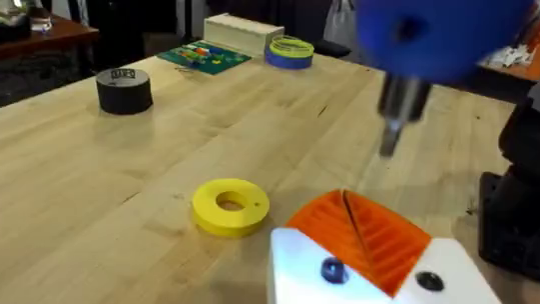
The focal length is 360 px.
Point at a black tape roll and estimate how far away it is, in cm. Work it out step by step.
Pixel: (125, 98)
Endpoints: (99, 94), (150, 87)
Apparent size = √((150 - 99)² + (94 - 87)²) = 51 px
Actual size ≈ 8.1 cm
Distance from the camera = focal length × actual size / apparent size = 360 × 8.1 / 51 = 57.2 cm
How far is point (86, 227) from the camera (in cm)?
38.7
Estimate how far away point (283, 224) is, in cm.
41.3
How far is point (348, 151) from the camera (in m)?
0.576
